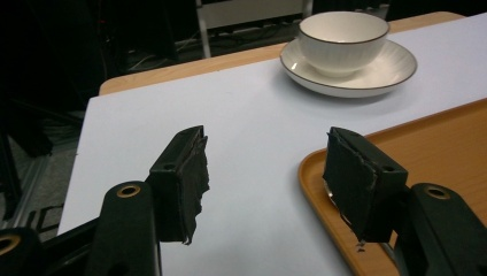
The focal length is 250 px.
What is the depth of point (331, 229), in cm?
18.8
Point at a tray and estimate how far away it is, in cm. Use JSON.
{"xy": [437, 145], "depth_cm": 25.8}
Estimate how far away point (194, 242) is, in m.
0.202
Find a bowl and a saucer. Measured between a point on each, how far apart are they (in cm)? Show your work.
Bowl: at (332, 48), depth: about 30.2 cm
Saucer: at (378, 79), depth: about 34.9 cm
Difference across the image: about 8.6 cm
Depth difference = 34.9 - 30.2 = 4.7 cm
Total distance = sqrt(difference across the image^2 + depth difference^2) = sqrt(8.6^2 + 4.7^2) = 9.8 cm
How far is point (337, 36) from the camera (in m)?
0.378
